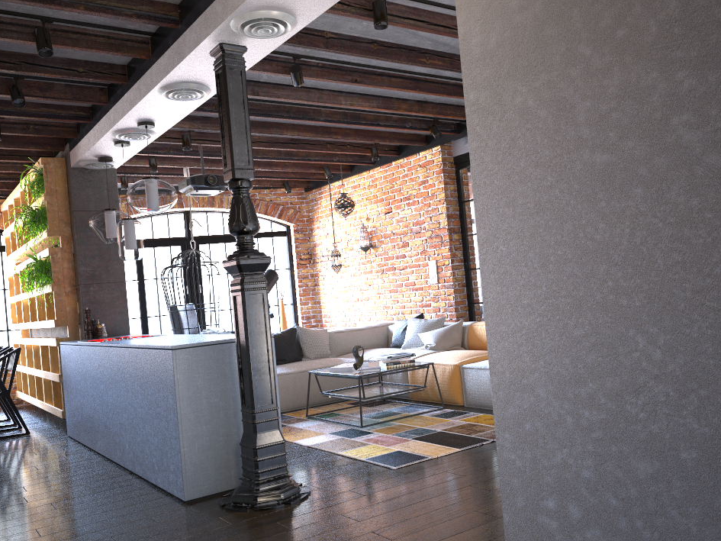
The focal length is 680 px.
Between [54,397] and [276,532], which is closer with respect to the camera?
[276,532]

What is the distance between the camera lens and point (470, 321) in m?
7.46

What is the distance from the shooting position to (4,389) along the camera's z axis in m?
6.21

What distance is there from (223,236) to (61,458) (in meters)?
5.06

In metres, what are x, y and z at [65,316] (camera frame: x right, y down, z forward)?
(-2.70, 0.42, 6.22)

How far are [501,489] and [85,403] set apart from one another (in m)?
4.26

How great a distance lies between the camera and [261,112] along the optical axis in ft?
19.0

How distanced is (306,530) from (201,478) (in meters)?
0.89

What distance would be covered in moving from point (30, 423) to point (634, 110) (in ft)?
23.1

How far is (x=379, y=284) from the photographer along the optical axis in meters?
8.50

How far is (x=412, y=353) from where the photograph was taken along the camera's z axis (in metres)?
5.53

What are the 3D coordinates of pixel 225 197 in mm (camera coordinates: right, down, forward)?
(-1887, -1023, 9503)

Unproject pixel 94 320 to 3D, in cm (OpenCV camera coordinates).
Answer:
(-240, 46, 614)

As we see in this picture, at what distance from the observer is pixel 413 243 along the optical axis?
7908 millimetres

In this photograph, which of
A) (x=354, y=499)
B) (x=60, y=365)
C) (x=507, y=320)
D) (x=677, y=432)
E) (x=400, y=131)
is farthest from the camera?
(x=400, y=131)

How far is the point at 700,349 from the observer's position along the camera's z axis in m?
1.45

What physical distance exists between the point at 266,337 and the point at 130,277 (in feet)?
144

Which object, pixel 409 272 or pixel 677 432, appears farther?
pixel 409 272

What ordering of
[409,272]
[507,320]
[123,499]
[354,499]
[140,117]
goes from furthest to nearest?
[409,272] > [140,117] > [123,499] > [354,499] > [507,320]

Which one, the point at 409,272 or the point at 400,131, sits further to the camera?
the point at 409,272

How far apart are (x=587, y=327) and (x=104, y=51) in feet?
11.5

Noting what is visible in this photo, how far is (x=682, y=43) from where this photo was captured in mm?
1454

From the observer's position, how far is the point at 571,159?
5.59ft
